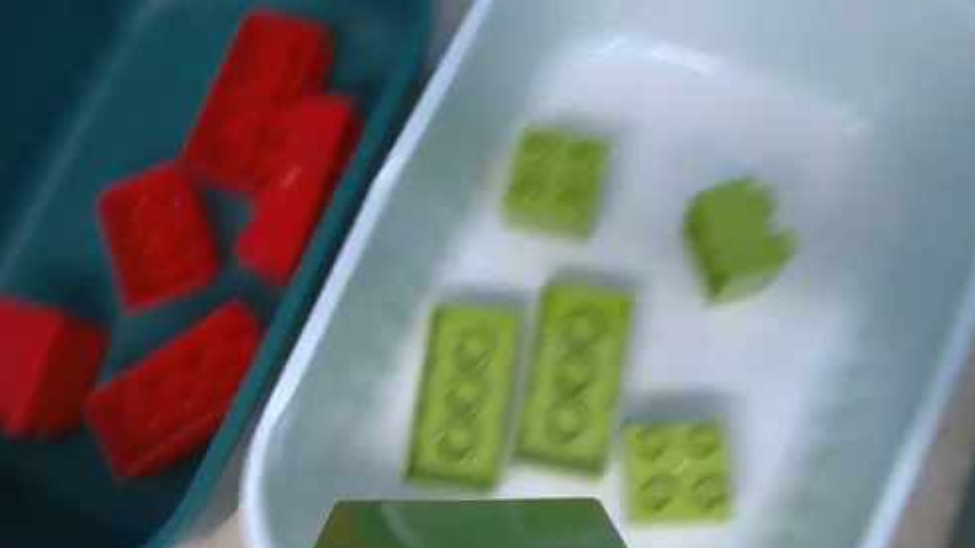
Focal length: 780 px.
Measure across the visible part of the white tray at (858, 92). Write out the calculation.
Real size ≈ 16.5 cm
Edge pixels: (370, 190), (937, 418)
Apparent size = √((937 − 370)² + (418 − 190)²) = 611 px
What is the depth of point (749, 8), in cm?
25.7
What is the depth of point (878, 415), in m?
0.221
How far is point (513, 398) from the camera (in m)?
0.271
